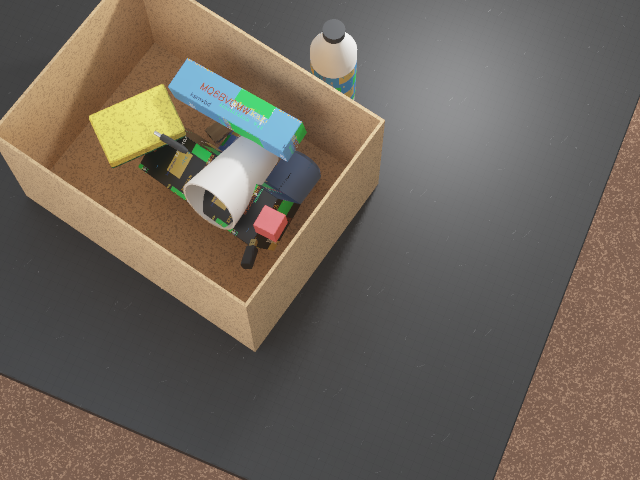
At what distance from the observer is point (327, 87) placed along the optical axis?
1676 mm

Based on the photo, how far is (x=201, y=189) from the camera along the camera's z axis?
5.715 feet

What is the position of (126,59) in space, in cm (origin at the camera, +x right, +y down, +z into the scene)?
(-27.8, -25.9, 188.6)

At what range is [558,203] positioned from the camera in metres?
1.86

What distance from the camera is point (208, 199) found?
5.717ft

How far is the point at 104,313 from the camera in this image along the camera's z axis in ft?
5.93

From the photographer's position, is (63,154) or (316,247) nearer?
(316,247)

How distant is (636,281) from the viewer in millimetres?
2711

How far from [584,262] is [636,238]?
0.406ft

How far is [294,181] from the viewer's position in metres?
1.80

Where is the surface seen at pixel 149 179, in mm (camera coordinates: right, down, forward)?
(-243, -86, 1869)

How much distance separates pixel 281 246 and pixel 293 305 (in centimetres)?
8.7

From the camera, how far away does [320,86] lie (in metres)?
1.69

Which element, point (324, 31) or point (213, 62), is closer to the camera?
point (324, 31)

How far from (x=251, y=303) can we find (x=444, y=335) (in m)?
0.33

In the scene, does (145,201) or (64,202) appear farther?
(145,201)

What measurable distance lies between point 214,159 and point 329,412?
37.2 cm

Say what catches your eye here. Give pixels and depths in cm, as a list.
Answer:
- plug (171, 142): 172.0 cm
